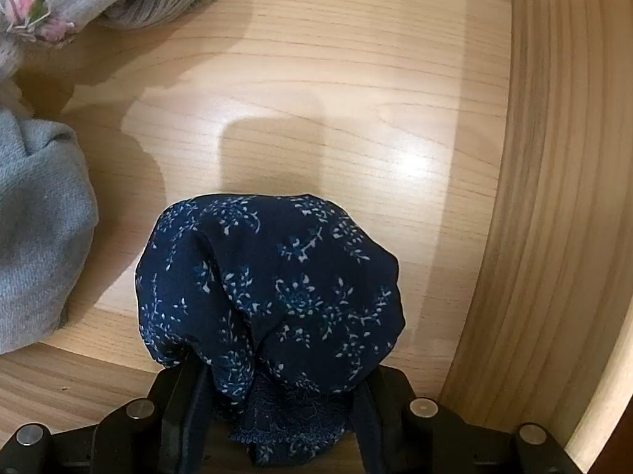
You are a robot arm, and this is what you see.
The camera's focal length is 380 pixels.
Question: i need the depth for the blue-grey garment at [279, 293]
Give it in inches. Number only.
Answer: 3.5

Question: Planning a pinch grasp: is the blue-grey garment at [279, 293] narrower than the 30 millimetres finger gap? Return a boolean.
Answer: False

